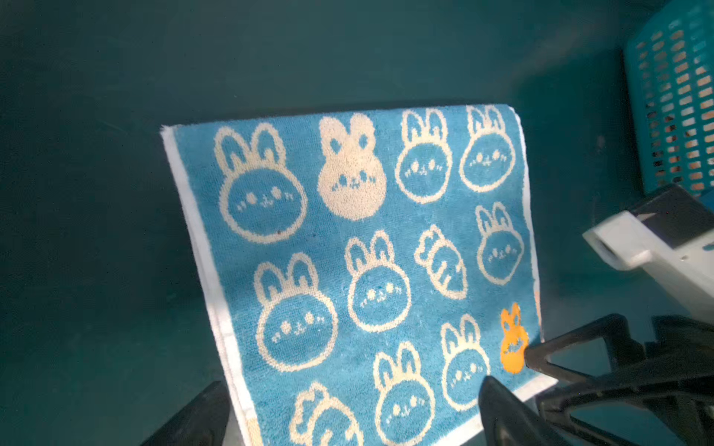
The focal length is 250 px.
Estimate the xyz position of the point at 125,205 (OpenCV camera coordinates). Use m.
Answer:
(-0.124, -0.014, 0.135)

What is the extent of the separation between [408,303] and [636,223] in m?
0.146

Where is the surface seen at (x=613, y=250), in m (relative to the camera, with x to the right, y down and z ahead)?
(0.162, 0.011, 0.156)

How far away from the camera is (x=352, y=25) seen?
0.602 ft

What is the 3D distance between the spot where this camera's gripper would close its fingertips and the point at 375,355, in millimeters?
84

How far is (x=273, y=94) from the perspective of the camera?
163 millimetres

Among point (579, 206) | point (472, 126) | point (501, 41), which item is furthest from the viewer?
point (579, 206)

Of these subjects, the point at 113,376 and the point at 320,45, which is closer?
the point at 113,376

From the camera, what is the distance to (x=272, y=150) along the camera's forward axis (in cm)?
15.3

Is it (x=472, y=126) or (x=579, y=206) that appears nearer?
(x=472, y=126)

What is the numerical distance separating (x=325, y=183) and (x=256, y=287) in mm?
74

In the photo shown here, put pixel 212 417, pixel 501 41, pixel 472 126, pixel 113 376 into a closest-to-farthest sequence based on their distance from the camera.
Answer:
pixel 212 417, pixel 113 376, pixel 472 126, pixel 501 41

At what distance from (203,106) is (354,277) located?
135 millimetres

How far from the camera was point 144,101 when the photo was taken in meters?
0.139

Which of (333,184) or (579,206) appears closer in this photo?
(333,184)

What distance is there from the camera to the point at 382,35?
0.628 ft

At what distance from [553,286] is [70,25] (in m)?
0.393

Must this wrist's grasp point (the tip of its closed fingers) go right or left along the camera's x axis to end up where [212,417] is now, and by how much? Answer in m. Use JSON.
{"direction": "left", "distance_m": 0.045}

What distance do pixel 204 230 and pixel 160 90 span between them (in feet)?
0.260

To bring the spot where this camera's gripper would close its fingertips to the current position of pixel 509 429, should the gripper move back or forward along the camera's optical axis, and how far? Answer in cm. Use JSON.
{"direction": "back", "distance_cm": 2.1}

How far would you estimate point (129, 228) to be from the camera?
0.135 metres

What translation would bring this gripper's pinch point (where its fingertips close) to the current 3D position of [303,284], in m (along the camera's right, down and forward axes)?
(-0.031, -0.020, 0.062)

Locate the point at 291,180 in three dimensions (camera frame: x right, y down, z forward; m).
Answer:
(-0.039, -0.030, 0.156)

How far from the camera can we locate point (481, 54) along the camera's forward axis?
22.5 centimetres

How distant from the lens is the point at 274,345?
148 millimetres

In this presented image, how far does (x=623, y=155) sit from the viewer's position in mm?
292
